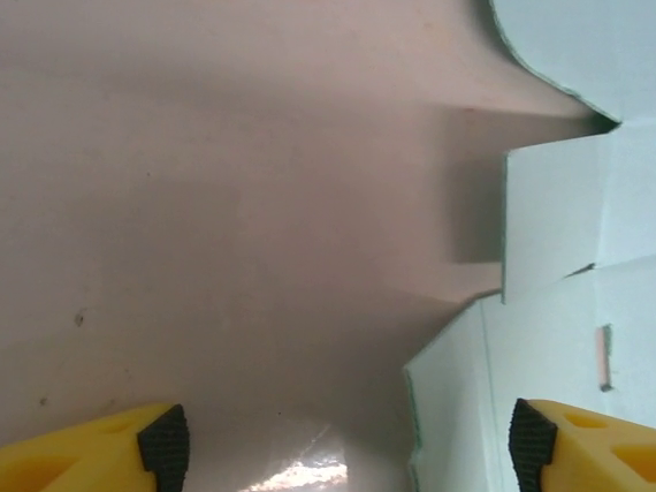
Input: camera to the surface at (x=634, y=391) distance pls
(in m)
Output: 0.135 m
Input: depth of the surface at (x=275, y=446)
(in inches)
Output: 3.9 in
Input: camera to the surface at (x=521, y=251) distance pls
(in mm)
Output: 115 mm
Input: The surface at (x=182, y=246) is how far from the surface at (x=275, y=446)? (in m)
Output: 0.048 m
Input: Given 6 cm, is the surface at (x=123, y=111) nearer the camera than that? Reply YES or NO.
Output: NO
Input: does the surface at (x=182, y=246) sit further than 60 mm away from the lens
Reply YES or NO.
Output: YES
